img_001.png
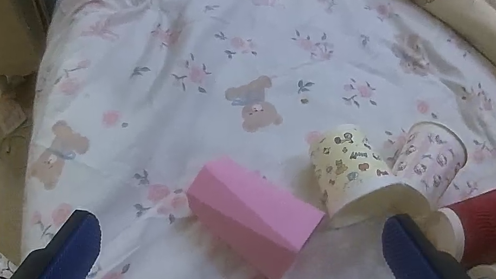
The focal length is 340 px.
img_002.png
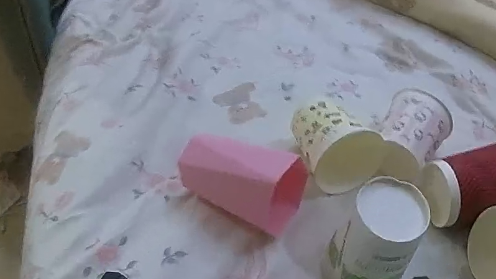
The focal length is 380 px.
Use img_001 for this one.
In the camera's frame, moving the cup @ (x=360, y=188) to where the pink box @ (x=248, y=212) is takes 8 cm to the left, 1 cm down and 1 cm back.
